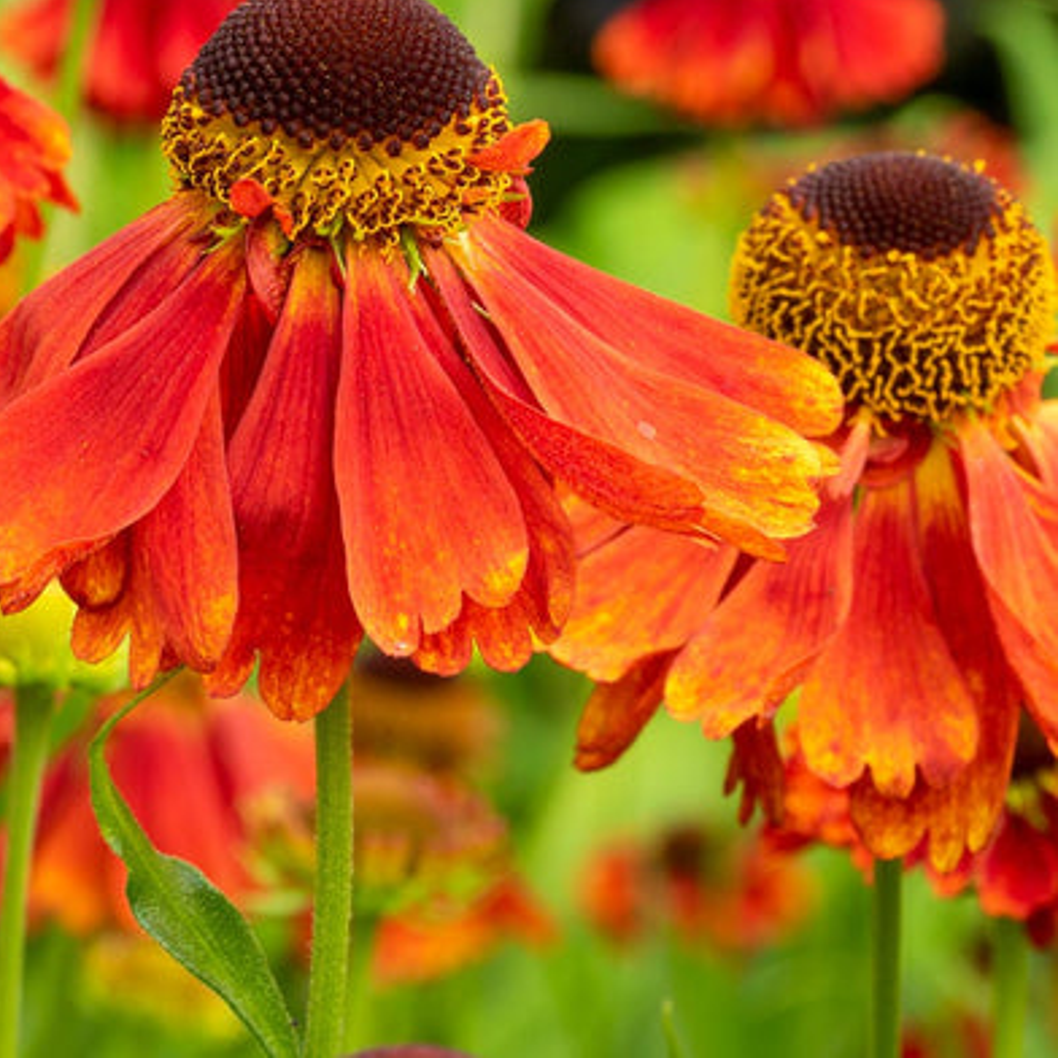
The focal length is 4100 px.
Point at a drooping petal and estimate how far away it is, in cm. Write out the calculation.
Position in the image: (292, 508)
Edge pixels: (287, 713), (309, 249)
Size in pixels = sqrt((309 - 287)**2 + (713 - 249)**2) = 465 px
Actual size ~ 2.7 cm
Depth = focal length * actual size / size in pixels = 4100 * 2.7 / 465 = 23.8 cm
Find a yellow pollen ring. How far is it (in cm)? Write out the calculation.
Position in the image: (344, 174)
Edge pixels: (168, 157), (508, 187)
Size in pixels = sqrt((508 - 168)**2 + (187 - 157)**2) = 341 px
Actual size ~ 2.0 cm
Depth = focal length * actual size / size in pixels = 4100 * 2.0 / 341 = 24.0 cm
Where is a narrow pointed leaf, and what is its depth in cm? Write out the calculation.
Position in the image: (190, 913)
Edge pixels: (90, 751), (290, 1056)
Size in pixels = sqrt((290 - 90)**2 + (1056 - 751)**2) = 365 px
Actual size ~ 2.1 cm
Depth = focal length * actual size / size in pixels = 4100 * 2.1 / 365 = 23.6 cm
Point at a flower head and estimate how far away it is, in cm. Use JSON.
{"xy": [338, 381], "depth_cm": 23.7}
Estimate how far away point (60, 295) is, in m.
0.251
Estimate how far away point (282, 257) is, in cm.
24.3
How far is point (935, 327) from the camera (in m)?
0.270
